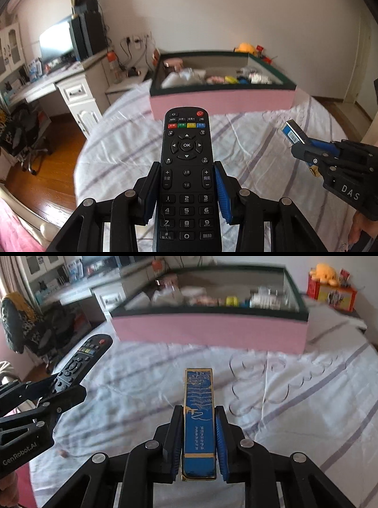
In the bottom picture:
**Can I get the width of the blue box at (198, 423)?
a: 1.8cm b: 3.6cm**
a

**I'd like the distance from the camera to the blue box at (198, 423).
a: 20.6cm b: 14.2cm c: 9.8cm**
c

